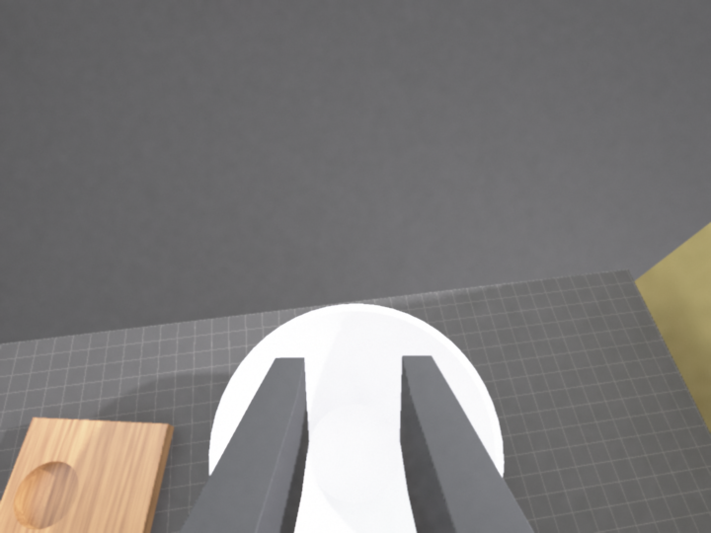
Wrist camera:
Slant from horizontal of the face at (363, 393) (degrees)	48
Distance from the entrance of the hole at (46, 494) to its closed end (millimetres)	9
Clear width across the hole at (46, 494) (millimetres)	40
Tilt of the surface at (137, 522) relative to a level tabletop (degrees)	0
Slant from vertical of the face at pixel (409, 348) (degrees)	31
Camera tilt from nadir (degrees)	29
